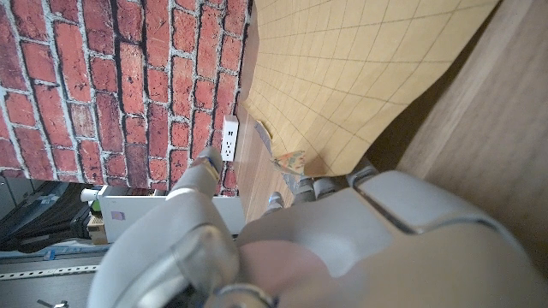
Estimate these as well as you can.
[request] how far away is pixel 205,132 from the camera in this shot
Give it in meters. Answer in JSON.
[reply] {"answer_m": 0.706}
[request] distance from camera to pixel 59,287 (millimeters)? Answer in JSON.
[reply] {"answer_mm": 1193}
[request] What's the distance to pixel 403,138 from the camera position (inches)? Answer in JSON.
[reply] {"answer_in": 4.6}
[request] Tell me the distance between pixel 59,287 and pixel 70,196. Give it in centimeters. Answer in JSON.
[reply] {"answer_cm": 57.6}
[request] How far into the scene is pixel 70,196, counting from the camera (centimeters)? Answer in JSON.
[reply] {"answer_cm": 145.2}
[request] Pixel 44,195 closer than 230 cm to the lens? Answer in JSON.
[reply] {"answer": true}
